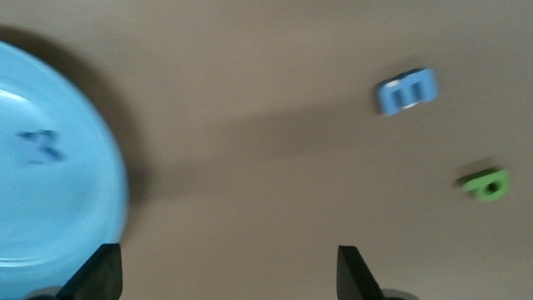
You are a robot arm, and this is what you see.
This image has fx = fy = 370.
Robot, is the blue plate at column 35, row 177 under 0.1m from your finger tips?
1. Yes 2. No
2. No
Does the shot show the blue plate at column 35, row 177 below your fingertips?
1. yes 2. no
2. no
